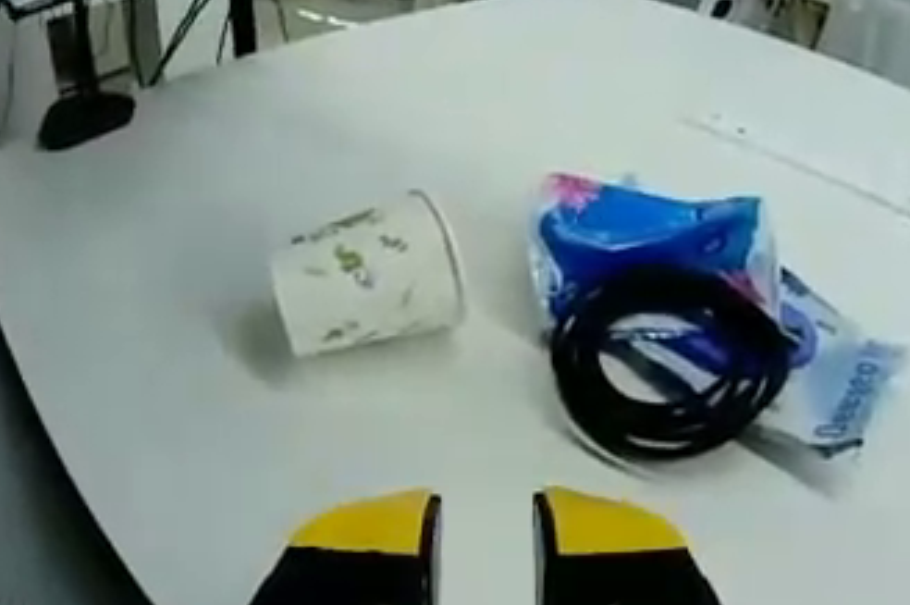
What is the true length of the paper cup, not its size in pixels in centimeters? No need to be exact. approx. 8 centimetres
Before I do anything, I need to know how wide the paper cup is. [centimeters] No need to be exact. approx. 6 centimetres
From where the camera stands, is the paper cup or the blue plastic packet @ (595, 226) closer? the paper cup
